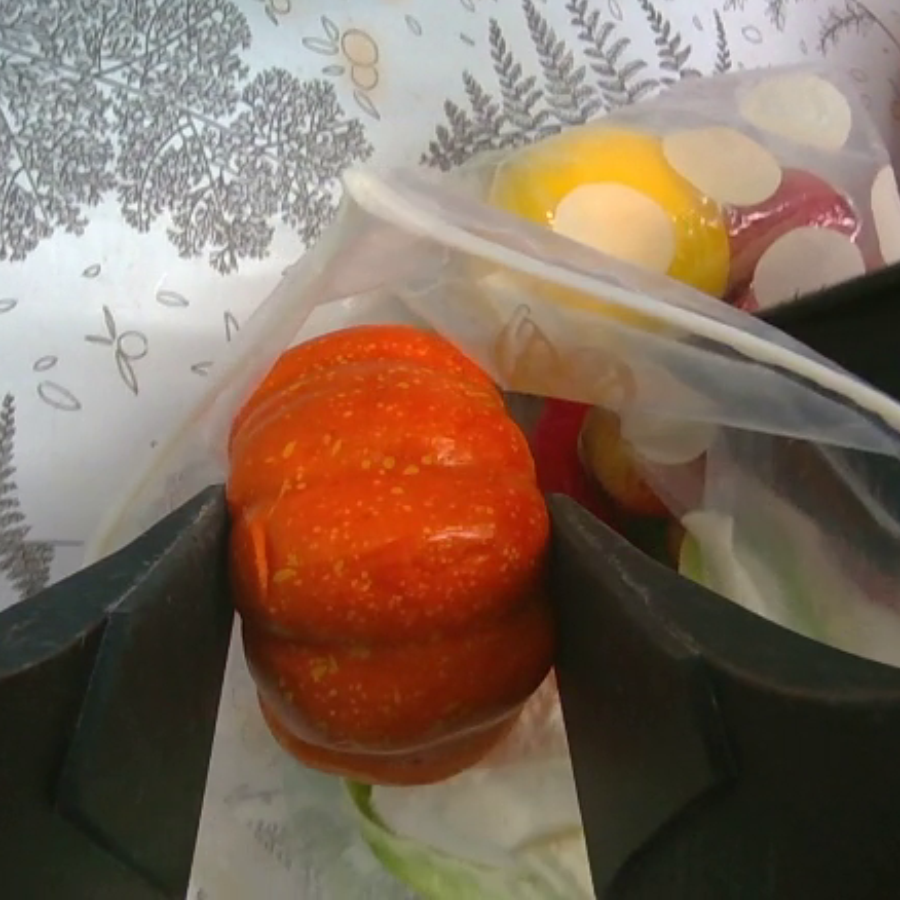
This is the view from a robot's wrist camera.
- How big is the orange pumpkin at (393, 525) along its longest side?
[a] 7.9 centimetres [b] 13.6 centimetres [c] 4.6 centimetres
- [a] 7.9 centimetres
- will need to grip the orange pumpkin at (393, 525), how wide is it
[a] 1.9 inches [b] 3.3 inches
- [a] 1.9 inches
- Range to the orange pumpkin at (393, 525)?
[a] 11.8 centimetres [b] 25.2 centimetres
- [a] 11.8 centimetres
